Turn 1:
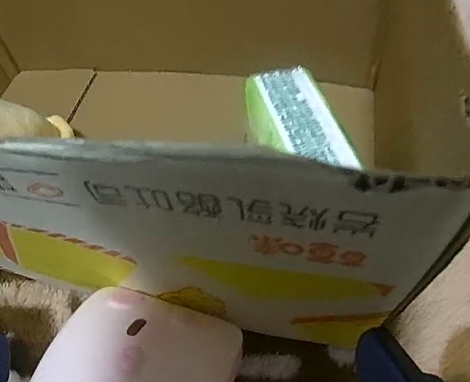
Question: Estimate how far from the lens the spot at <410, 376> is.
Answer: 3 inches

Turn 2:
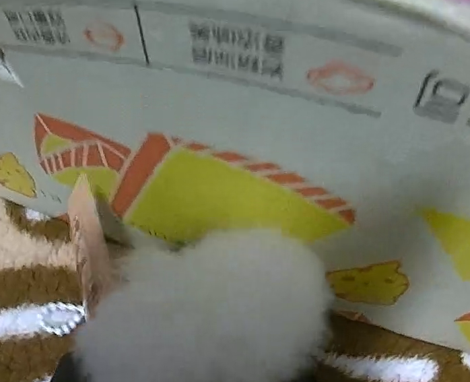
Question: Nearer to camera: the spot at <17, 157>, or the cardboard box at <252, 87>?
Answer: the cardboard box at <252, 87>

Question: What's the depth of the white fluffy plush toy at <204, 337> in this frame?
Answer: 3 inches

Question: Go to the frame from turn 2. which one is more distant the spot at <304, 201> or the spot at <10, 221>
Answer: the spot at <10, 221>

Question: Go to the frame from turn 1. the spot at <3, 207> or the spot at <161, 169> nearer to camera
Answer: the spot at <161, 169>

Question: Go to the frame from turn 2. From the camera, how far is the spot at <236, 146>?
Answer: 3 inches

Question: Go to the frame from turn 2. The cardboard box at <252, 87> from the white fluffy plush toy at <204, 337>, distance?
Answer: 2 inches

